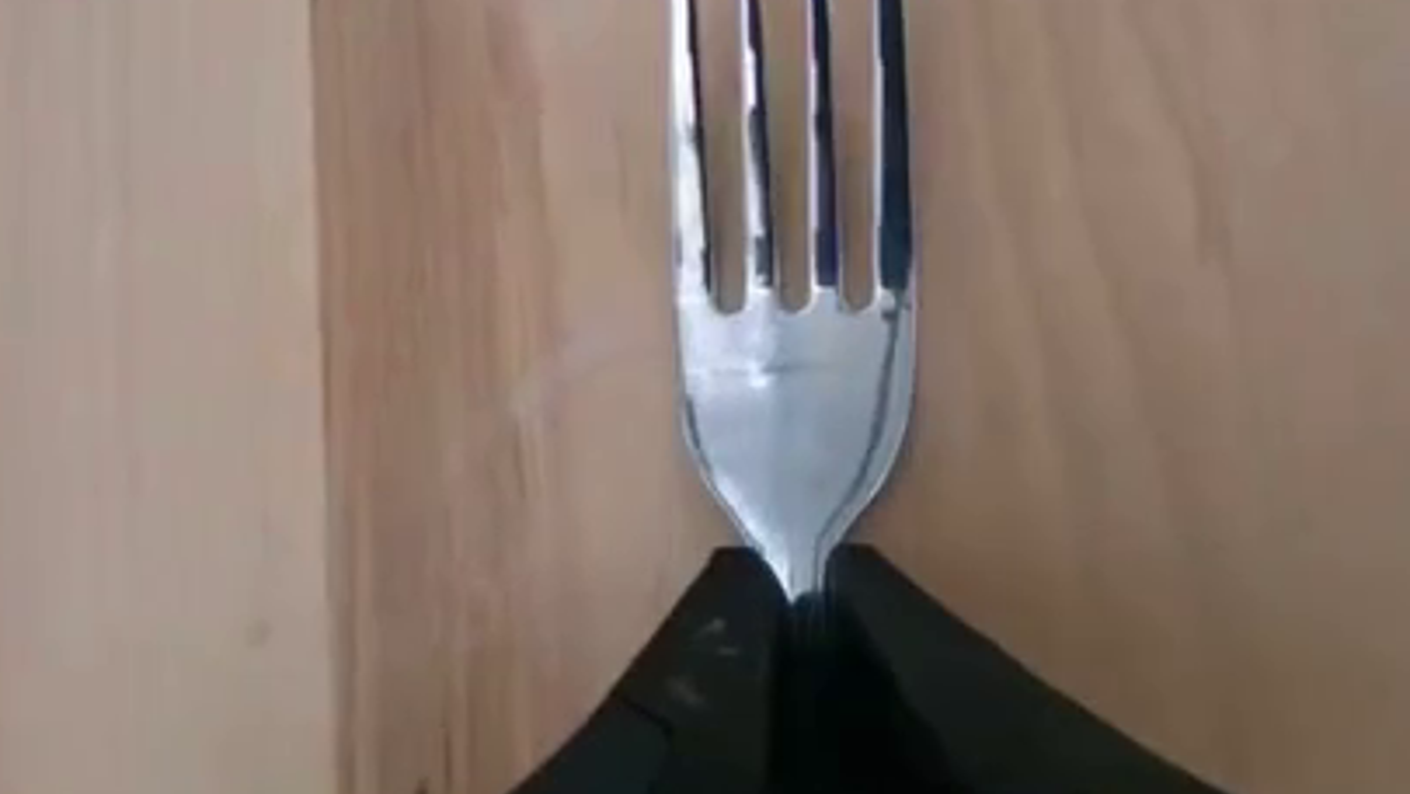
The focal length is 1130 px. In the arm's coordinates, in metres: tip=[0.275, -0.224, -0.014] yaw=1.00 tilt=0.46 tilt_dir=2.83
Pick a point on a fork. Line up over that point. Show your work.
Fork: at (792, 370)
Spot straight below the gripper: (786, 612)
Offset right in the picture ≈ 0.001 m
Offset up in the picture ≈ 0.024 m
Picture right, in the arm's axes = (cos(yaw), sin(yaw)) = (cos(1.00), sin(1.00)) = (0.540, 0.841)
Picture up, in the arm's axes = (-sin(yaw), cos(yaw)) = (-0.841, 0.540)
Move = offset right · picture right + offset up · picture up = 0.001 · (0.540, 0.841) + 0.024 · (-0.841, 0.540) = (-0.020, 0.014) m
Target = tip + move = (0.275, -0.224) + (-0.020, 0.014) = (0.255, -0.210) m
Length of the move = √((-0.020)² + 0.014²) = 0.024 m
Lined up before moving (within 0.02 m)? 0.024 ≥ 0.02, so no
